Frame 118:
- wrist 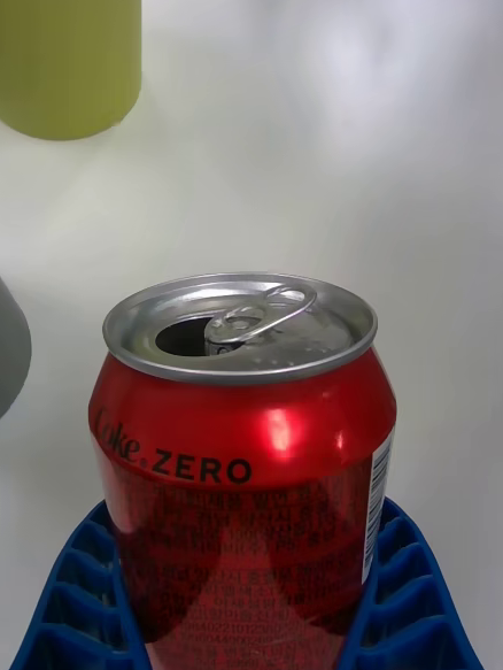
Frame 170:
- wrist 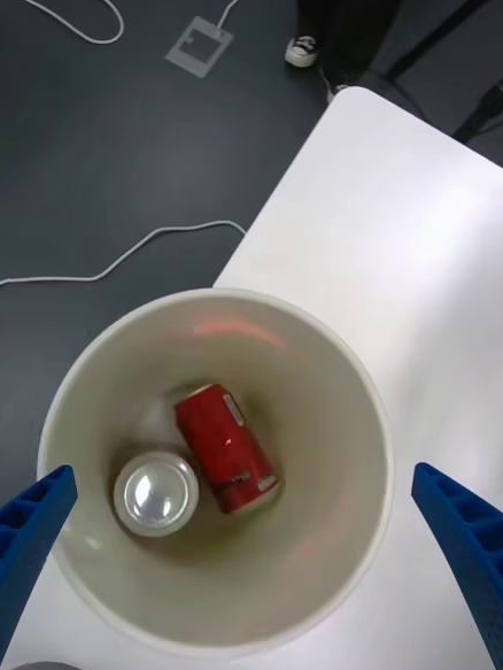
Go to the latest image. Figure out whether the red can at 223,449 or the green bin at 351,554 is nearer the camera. the green bin
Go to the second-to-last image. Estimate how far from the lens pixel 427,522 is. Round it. 0.37 m
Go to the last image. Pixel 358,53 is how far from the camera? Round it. 1.40 m
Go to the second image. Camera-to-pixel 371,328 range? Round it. 0.57 m
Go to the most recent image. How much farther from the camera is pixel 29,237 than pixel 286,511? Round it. 0.91 m
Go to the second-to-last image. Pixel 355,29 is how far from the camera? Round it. 0.54 m
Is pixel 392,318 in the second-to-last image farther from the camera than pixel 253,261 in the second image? no
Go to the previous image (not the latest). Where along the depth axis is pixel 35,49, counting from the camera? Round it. 0.34 m
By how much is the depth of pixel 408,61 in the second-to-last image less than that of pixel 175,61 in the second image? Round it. 0.97 m
